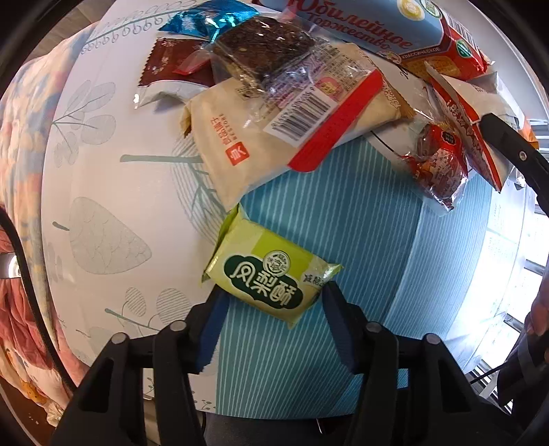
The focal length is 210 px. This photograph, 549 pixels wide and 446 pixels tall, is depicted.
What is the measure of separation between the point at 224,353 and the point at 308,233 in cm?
10.6

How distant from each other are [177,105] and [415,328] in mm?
250

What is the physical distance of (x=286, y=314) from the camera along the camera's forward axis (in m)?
0.109

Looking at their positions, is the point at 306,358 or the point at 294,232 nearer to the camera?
the point at 294,232

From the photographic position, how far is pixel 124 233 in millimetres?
114

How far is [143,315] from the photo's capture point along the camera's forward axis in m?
0.126

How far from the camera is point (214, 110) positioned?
0.288 feet

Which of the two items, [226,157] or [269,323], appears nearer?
[226,157]

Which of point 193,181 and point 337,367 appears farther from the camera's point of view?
point 337,367

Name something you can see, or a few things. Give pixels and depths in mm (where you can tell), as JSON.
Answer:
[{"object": "teal striped mat", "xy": [360, 239], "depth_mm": 123}, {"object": "leaf-print cloth", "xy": [103, 206], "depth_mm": 109}, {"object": "clear-wrapped dark bar", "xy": [264, 51]}, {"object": "brown sachet", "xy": [168, 65], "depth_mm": 84}, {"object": "green pastry packet", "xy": [267, 274], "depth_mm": 105}, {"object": "small red-wrapped snack", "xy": [439, 164]}]

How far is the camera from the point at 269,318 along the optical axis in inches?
5.13

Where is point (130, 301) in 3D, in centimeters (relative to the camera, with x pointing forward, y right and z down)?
(12.4, -10.4, 5.0)

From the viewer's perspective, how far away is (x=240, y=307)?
12.7cm

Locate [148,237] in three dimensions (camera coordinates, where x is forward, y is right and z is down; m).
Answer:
(0.115, -0.078, 0.003)

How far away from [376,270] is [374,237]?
0.077ft

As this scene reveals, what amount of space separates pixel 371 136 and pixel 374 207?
0.144 feet

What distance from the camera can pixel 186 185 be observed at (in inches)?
4.36

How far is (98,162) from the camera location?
0.335 feet
